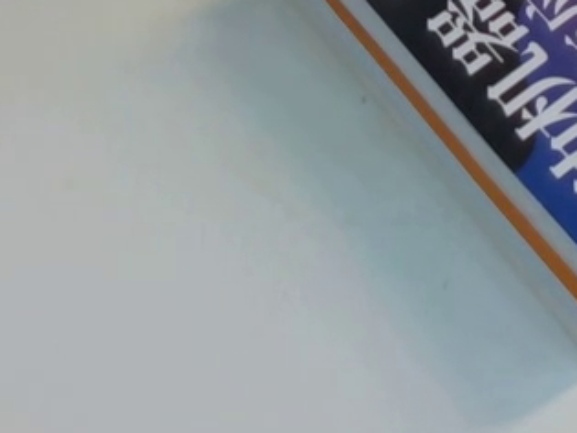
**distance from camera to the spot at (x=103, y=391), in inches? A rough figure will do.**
The spot at (x=103, y=391) sits about 16 in away.

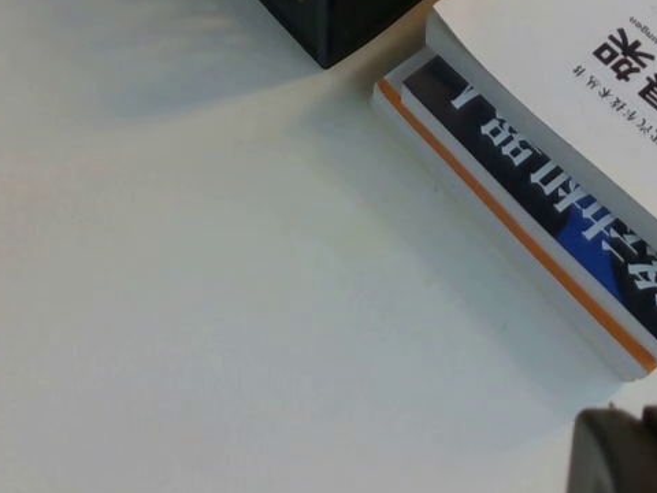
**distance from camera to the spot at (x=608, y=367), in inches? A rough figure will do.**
The spot at (x=608, y=367) sits about 16 in away.

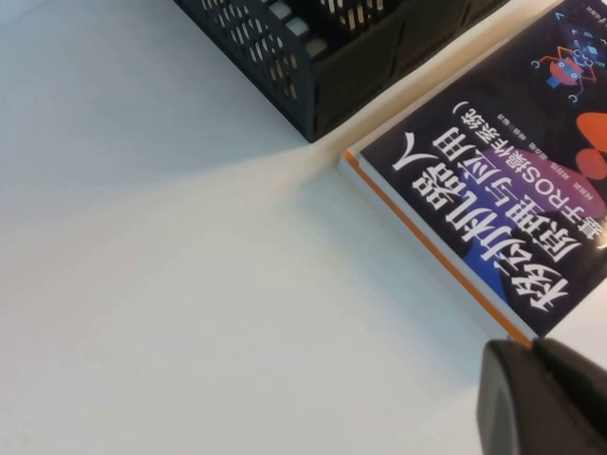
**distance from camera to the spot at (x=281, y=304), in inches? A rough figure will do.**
The spot at (x=281, y=304) sits about 17 in away.

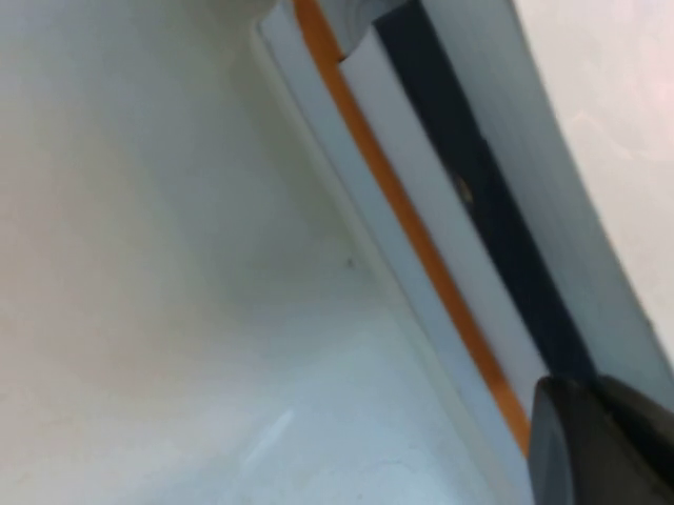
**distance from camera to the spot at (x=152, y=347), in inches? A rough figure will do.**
The spot at (x=152, y=347) sits about 6 in away.

